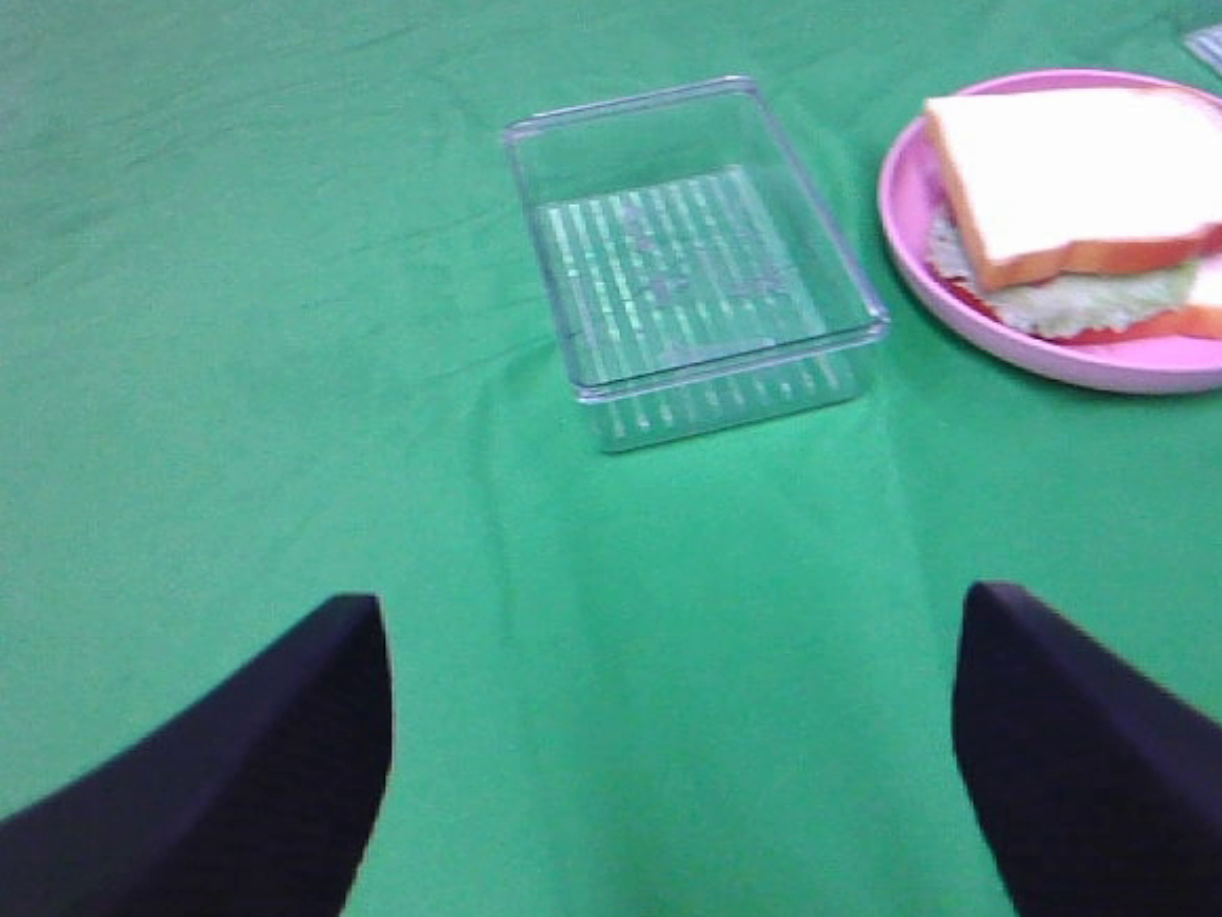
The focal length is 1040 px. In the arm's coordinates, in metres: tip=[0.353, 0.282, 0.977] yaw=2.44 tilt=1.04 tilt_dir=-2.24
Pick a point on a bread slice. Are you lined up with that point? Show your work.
Bread slice: at (1090, 180)
Going straight down, the gripper lands: below the picture
Offset right in the picture: about 0.182 m
Offset up in the picture: about 0.314 m
Picture right, in the arm's axes = (cos(yaw), sin(yaw)) = (cos(2.44), sin(2.44)) = (-0.764, 0.645)
Picture up, in the arm's axes = (-sin(yaw), cos(yaw)) = (-0.645, -0.764)
Move = offset right * picture right + offset up * picture up = 0.182 * (-0.764, 0.645) + 0.314 * (-0.645, -0.764) = (-0.342, -0.123) m
Target = tip + move = (0.353, 0.282) + (-0.342, -0.123) = (0.011, 0.159) m
Distance to move = sqrt((-0.342)^2 + (-0.123)^2) = 0.363 m
Lined up (within 0.02 m)? 0.363 >= 0.02, so no
